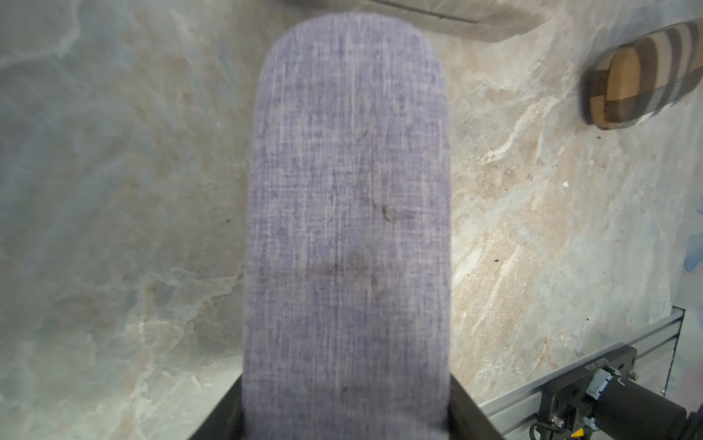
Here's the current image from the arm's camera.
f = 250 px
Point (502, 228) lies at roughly 0.190 m from the camera.
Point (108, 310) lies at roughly 0.098 m from the camera.
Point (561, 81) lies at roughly 0.194 m from the camera.
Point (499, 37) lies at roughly 0.153 m from the camera.
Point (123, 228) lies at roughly 0.096 m from the camera.
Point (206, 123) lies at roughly 0.102 m from the camera.
